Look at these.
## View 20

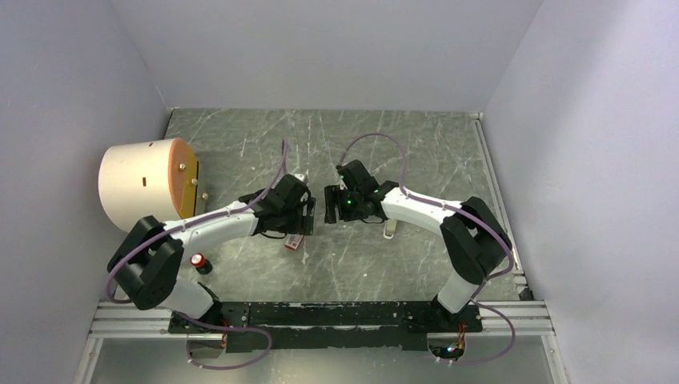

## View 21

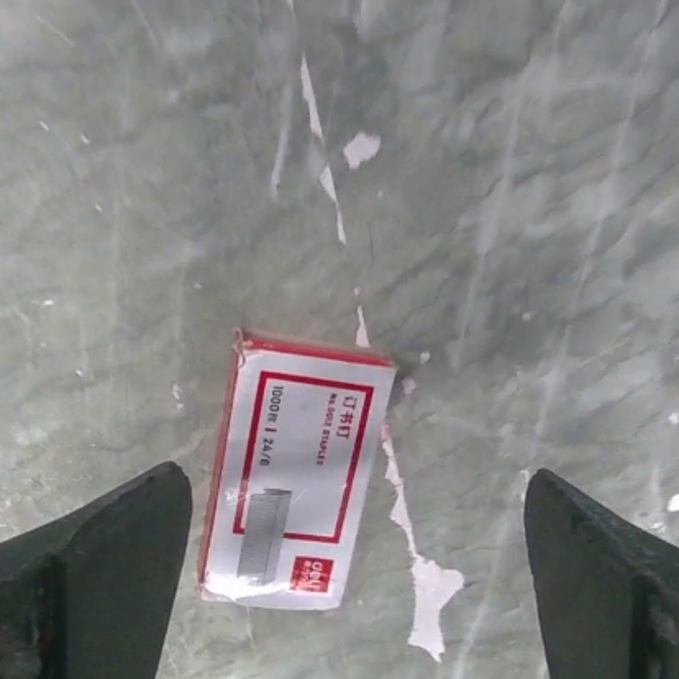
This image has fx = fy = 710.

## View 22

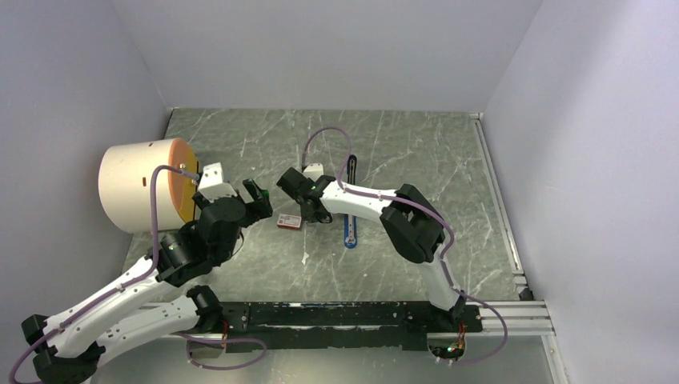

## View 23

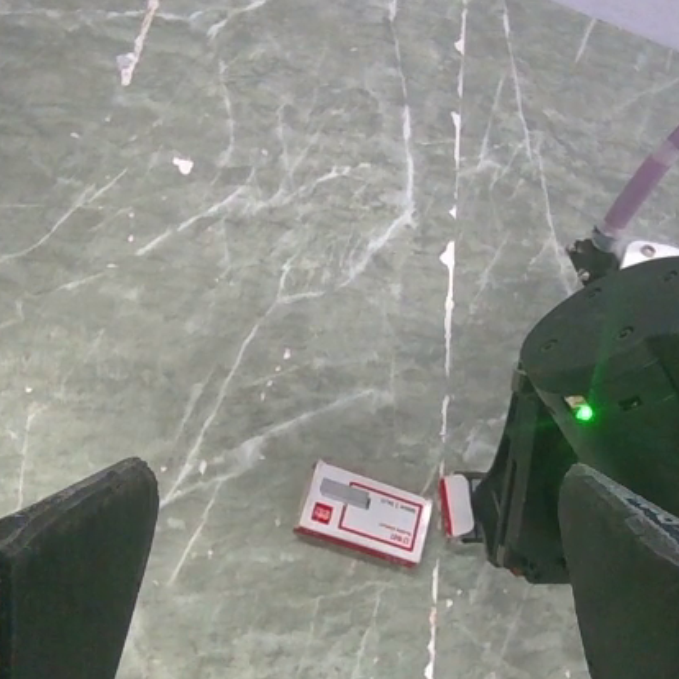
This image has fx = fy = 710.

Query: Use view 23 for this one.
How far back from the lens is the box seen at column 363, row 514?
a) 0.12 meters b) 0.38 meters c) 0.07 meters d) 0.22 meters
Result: b
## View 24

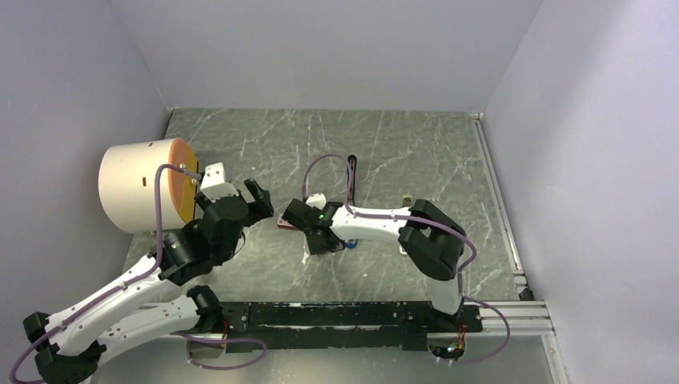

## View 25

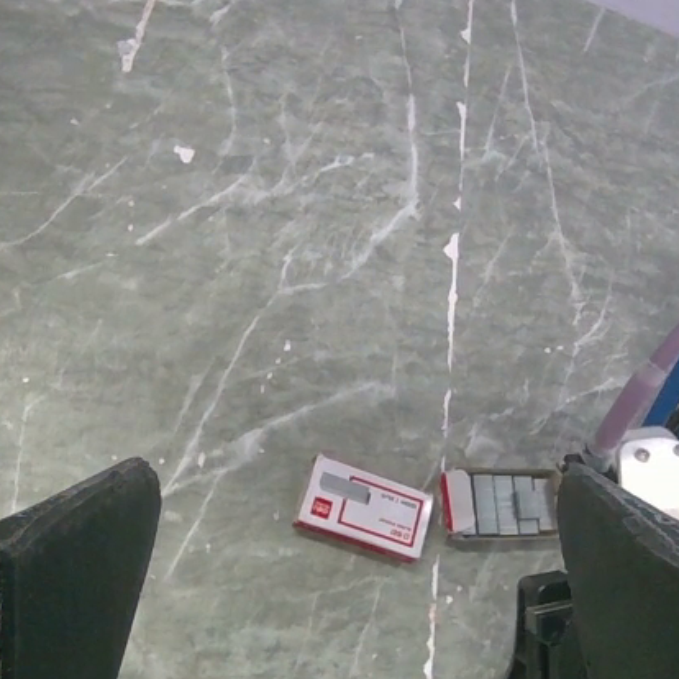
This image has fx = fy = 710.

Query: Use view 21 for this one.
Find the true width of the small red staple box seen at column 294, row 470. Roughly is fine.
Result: 0.04 meters
